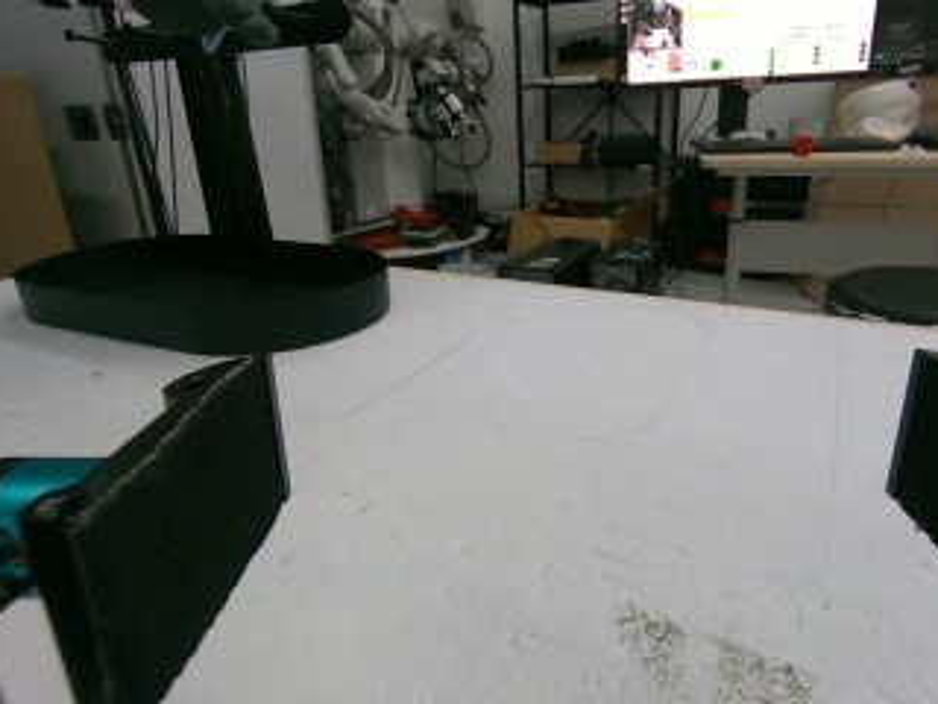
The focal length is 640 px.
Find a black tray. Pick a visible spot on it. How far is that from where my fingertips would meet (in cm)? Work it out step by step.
Where the fingertips would meet: at (569, 388), depth ≈ 11.2 cm
Black tray: at (162, 283), depth ≈ 52.5 cm
Forward = object depth − fingertip depth = 52.5 − 11.2 = 41.3 cm
Right of the fingertips ≈ -30.3 cm
Down from the fingertips ≈ -6.3 cm
Straight-line distance = √(forward² + right² + down²) = √(41.3² + (-30.3)² + (-6.3)²) = 51.6 cm
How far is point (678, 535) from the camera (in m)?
0.21
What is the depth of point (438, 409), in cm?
29.7
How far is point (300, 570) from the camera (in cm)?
19.8
